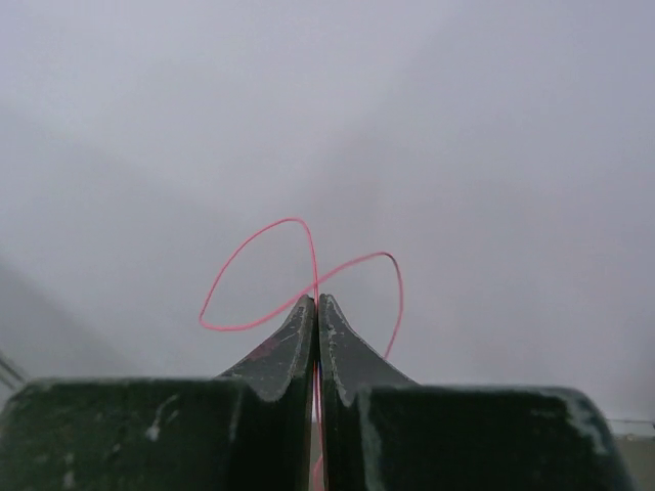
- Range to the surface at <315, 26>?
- Roughly 34.6 cm
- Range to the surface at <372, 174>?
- Roughly 42.7 cm
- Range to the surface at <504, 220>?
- Roughly 43.6 cm
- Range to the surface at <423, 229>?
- Roughly 46.0 cm
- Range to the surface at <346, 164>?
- Roughly 42.3 cm
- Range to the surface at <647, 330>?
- Roughly 50.6 cm
